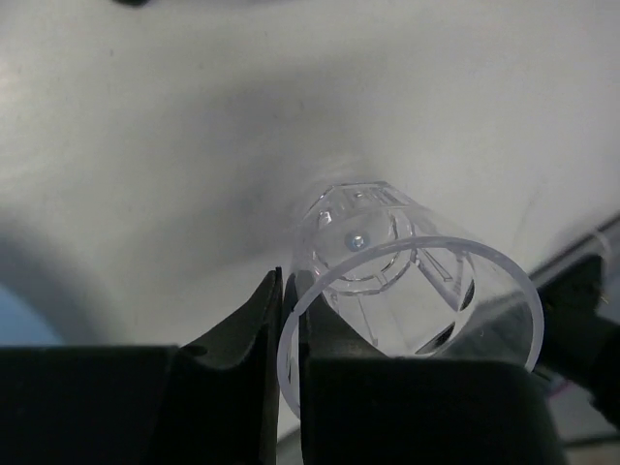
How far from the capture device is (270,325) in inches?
3.74

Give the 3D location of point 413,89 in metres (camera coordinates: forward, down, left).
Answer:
(0.228, -0.088, -0.063)

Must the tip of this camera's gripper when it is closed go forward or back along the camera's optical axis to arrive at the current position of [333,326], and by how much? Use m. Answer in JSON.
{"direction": "back", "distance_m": 0.059}

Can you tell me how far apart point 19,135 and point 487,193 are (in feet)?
0.935

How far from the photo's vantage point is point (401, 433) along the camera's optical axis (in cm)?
2.9

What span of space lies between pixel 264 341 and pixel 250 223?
0.122m

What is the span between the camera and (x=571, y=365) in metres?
0.312

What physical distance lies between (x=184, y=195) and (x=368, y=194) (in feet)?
0.359

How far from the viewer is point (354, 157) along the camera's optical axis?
220 millimetres

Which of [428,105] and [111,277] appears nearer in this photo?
[111,277]

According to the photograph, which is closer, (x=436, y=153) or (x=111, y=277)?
(x=111, y=277)

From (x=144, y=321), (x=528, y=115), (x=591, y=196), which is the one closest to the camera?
(x=144, y=321)

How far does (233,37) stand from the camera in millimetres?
173

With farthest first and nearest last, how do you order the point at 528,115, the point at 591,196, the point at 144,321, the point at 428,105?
the point at 591,196 > the point at 528,115 > the point at 428,105 > the point at 144,321

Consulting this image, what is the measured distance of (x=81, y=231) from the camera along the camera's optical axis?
0.164 m

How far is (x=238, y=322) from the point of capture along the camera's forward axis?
0.309 ft

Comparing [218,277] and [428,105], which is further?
[428,105]

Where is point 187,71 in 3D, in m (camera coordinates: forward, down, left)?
(0.167, -0.073, 0.054)

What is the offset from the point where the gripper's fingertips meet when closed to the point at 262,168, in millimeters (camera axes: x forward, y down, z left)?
(46, -52, 18)

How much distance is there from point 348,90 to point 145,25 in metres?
0.104

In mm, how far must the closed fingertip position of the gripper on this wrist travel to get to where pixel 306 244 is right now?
71

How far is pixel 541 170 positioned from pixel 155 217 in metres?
0.300

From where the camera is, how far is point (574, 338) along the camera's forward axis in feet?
1.033

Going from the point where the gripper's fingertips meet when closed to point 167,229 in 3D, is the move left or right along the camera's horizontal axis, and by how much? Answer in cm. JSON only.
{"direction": "left", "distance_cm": 6.2}

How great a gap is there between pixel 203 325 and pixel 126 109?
112 mm

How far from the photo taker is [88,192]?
16.1 centimetres

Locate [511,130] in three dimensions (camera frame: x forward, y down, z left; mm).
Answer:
(281, -78, -152)
